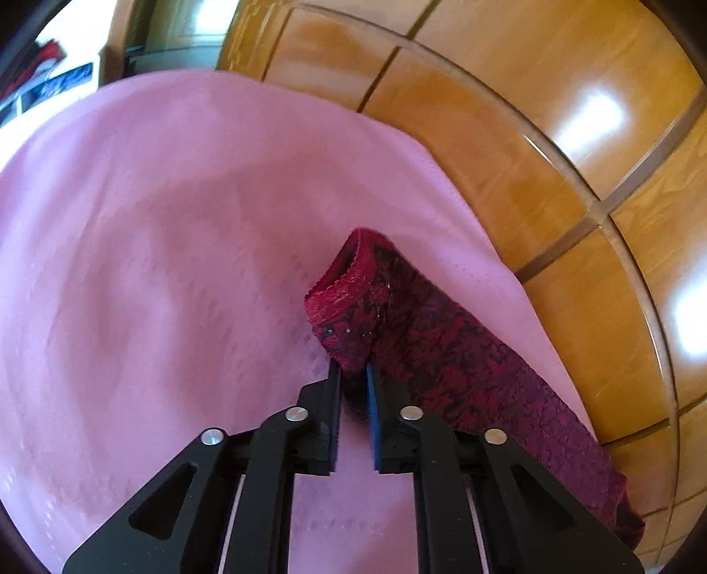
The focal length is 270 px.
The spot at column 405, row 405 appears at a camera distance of 0.085 m.
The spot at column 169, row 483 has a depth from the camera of 0.043 m.
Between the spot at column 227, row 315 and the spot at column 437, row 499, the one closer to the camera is the spot at column 437, row 499.
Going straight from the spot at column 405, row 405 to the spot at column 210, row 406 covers 0.078 m.
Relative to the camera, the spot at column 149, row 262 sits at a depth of 0.103 m.
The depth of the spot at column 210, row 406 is 0.096 m.
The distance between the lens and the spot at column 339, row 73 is 0.424 m.
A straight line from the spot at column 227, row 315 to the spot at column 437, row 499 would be 0.113 m long.
